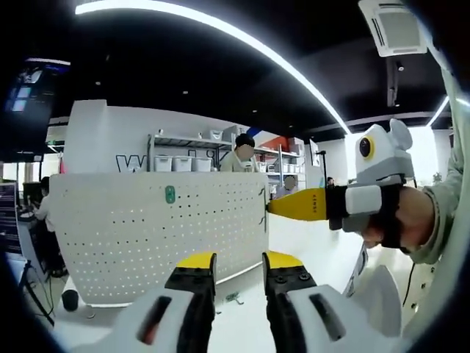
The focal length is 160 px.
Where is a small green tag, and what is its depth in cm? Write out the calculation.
Pixel: (170, 195)
Edges: (170, 185), (170, 204)
Apparent span = 204 − 185 = 19 px
True span ≈ 4.6 cm
Distance = focal length × true span / apparent span = 160 × 4.6 / 19 = 38.7 cm
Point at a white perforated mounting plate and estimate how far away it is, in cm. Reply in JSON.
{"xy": [147, 235], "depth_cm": 31.6}
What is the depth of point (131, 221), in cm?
29.4
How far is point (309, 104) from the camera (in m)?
3.113
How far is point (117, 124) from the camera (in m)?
2.054
